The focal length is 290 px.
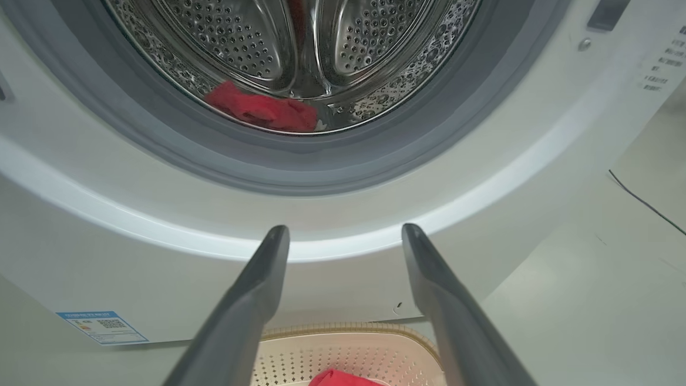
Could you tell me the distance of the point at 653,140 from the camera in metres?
1.08

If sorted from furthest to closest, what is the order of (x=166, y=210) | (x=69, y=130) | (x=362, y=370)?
(x=362, y=370) → (x=166, y=210) → (x=69, y=130)

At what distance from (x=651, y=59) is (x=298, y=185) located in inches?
10.37

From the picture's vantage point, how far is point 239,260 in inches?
10.67

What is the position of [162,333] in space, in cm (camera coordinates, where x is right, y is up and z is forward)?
(-23.0, -17.9, 36.4)

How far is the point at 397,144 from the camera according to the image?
9.10 inches

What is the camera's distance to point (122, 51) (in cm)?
18.8

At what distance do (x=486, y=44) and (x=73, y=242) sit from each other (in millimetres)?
346

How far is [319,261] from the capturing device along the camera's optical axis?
291 millimetres

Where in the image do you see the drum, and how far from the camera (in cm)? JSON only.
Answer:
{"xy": [224, 17], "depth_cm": 44.0}

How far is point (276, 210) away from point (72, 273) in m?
0.19

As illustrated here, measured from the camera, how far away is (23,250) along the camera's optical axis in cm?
22.1

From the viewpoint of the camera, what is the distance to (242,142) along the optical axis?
0.24 metres

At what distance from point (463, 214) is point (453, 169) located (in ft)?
0.17

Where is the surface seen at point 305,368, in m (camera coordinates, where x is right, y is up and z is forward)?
(-0.046, -0.216, 0.358)

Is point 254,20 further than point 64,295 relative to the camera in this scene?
Yes

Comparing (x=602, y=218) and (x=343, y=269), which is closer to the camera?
(x=343, y=269)

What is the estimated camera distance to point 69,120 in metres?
0.17
